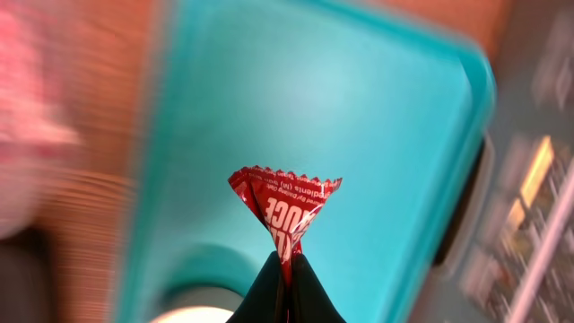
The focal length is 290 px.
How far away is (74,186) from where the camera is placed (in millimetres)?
256

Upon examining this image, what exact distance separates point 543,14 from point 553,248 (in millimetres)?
189

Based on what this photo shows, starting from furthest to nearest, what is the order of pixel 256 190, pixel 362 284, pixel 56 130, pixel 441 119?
1. pixel 362 284
2. pixel 441 119
3. pixel 56 130
4. pixel 256 190

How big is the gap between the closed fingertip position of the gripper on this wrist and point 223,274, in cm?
22.6

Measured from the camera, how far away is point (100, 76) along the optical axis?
0.240 metres

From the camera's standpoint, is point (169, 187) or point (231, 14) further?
point (169, 187)

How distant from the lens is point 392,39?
26.3cm

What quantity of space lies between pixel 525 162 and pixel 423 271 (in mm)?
156

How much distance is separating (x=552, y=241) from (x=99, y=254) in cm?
38.6

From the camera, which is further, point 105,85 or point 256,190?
point 105,85

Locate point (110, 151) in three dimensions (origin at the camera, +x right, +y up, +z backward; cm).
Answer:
(-15.6, 1.0, -25.4)

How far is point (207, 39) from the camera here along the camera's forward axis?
0.242 meters

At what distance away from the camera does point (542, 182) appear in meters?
0.230

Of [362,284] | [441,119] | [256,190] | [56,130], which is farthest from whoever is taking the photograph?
[362,284]

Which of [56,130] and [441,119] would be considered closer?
[56,130]

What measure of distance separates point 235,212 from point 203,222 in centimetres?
3.3

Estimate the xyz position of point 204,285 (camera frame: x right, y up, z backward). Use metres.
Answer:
(-0.085, -0.126, -0.297)

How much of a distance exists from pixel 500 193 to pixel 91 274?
0.391 m

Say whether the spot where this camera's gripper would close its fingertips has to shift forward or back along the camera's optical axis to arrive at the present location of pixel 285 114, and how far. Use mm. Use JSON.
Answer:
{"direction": "forward", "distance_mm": 171}

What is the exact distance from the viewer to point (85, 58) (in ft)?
0.771

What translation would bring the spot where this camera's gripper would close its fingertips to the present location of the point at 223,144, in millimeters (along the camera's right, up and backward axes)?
(-58, 50, -170)

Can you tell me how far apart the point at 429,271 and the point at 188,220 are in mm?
267

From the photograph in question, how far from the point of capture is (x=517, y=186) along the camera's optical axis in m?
0.248

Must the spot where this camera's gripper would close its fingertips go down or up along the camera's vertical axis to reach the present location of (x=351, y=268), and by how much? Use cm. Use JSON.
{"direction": "down", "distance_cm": 8.2}

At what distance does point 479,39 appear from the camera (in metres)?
0.275

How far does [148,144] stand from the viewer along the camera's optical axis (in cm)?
25.6

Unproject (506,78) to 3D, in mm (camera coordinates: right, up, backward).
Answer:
(200, 77, -265)
